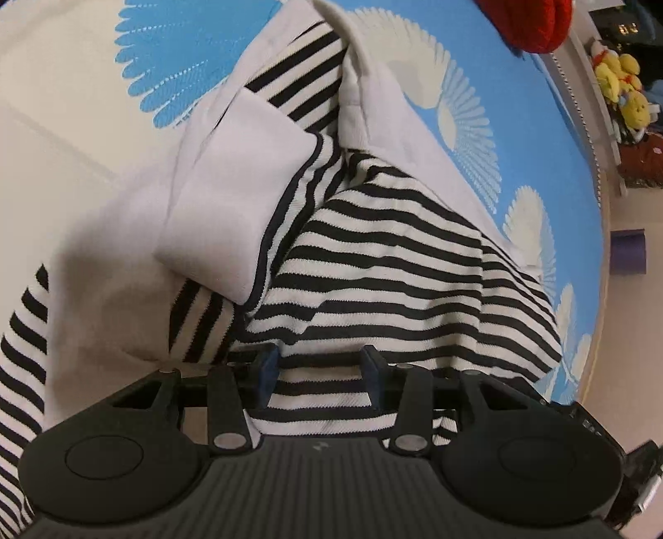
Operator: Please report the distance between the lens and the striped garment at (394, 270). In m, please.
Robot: 0.171
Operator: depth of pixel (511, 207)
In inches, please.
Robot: 12.2
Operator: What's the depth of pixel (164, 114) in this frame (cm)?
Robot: 11.8
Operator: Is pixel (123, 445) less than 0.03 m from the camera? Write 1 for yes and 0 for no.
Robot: 0
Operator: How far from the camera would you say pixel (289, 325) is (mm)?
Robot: 147
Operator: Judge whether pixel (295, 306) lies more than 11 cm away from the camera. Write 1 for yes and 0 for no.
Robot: 1
